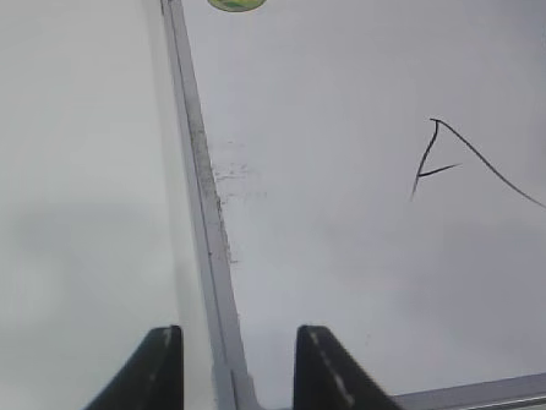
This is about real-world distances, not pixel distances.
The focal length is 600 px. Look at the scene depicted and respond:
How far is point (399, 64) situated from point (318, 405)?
16.49 inches

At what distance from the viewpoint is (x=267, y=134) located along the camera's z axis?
42.7 centimetres

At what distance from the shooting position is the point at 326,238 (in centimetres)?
37.2

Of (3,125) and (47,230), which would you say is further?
(3,125)

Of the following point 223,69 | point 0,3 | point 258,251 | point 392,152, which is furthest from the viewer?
point 0,3

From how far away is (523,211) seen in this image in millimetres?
390

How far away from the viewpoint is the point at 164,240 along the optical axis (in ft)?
1.222

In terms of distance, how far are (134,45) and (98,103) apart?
0.074 metres

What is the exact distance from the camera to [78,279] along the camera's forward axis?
0.352 meters

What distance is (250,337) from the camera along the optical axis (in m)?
0.327

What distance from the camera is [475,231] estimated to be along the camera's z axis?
1.243 feet

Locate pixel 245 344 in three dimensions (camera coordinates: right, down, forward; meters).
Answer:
(-0.015, 0.076, 0.325)

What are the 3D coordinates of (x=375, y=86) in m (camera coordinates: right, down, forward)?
(0.076, -0.089, 0.463)

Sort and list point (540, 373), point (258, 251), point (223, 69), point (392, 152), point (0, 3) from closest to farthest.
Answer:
1. point (540, 373)
2. point (258, 251)
3. point (392, 152)
4. point (223, 69)
5. point (0, 3)

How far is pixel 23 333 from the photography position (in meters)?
0.329

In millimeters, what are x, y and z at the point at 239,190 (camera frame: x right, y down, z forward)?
(-22, -10, 394)

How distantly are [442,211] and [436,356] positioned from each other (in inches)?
3.95

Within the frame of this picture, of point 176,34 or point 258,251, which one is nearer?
point 258,251

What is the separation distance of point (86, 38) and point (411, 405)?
383mm

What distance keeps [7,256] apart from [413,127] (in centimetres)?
28.5

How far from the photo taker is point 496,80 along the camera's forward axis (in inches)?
18.46

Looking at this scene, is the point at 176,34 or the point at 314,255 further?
the point at 176,34

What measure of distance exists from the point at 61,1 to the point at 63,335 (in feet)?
1.101
